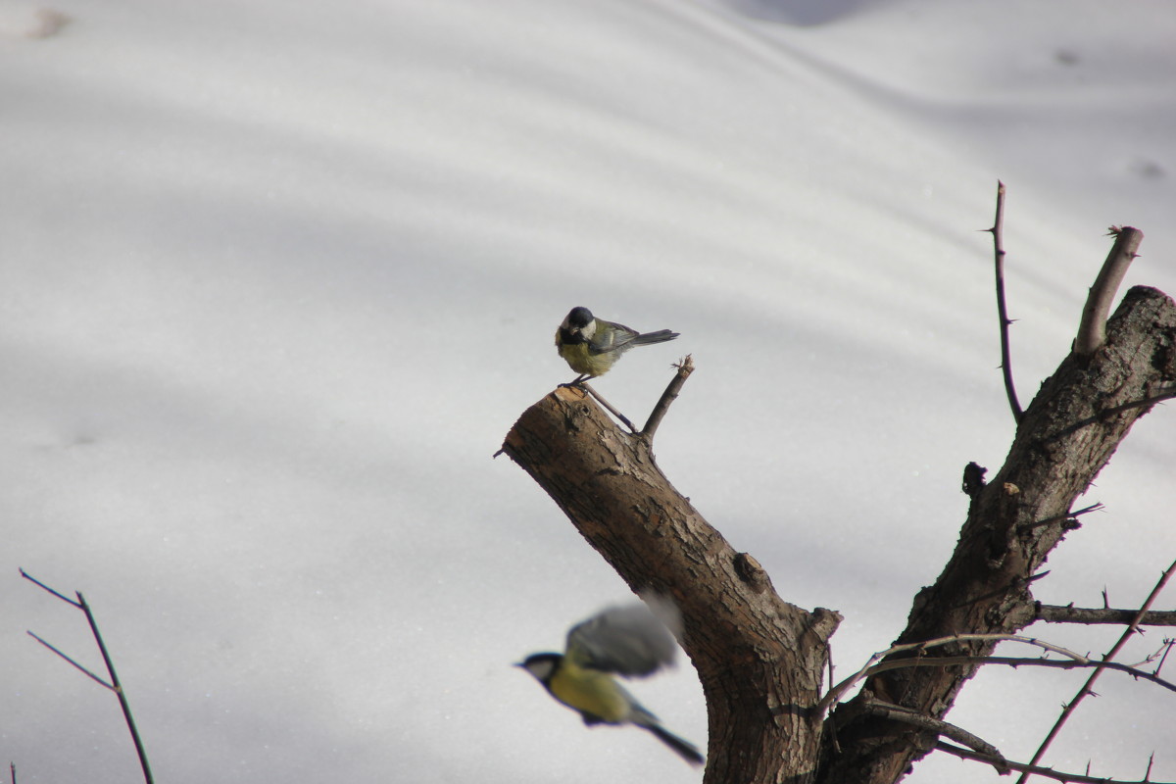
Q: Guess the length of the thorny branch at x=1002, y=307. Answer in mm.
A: That's around 148 mm.
